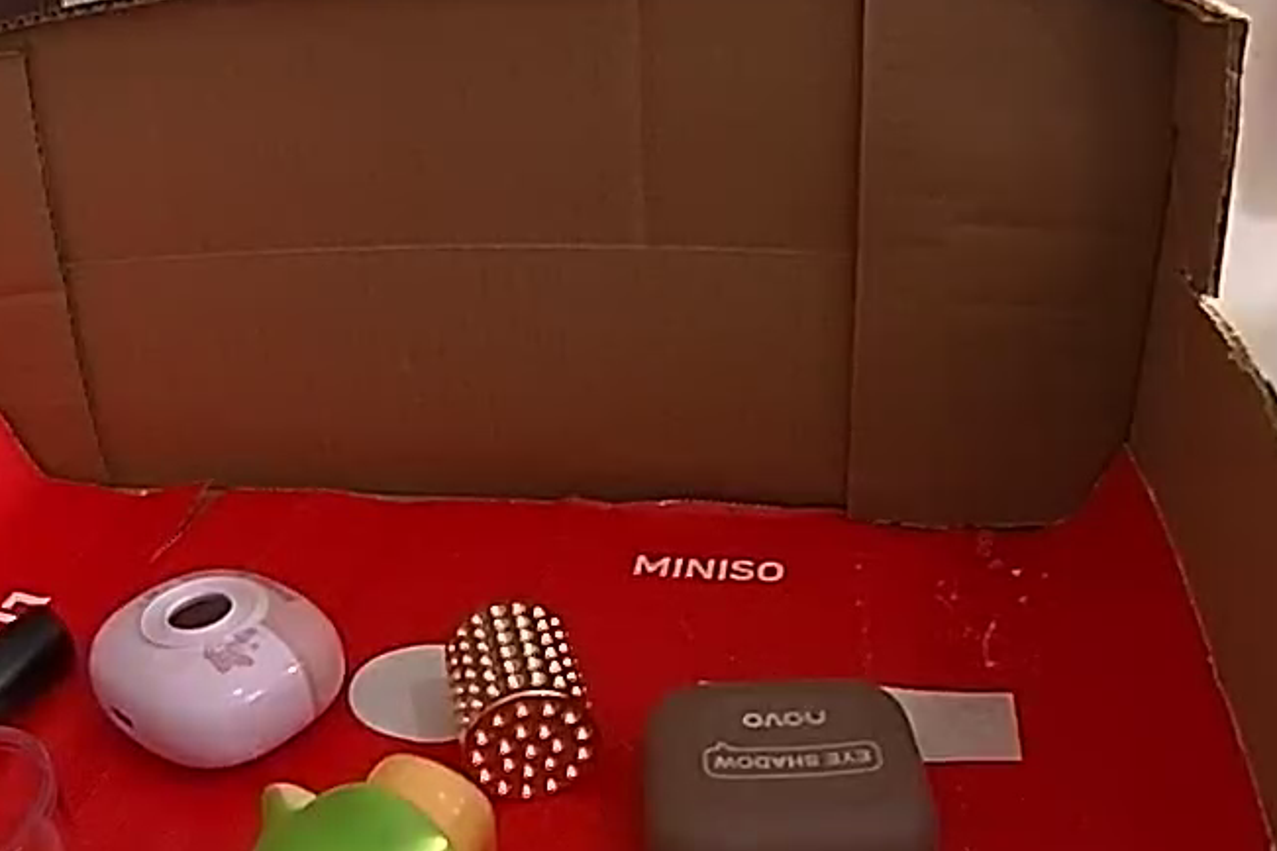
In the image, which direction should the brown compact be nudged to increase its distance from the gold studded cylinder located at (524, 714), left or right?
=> Right
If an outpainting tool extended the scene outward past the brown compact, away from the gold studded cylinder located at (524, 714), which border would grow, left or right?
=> Right
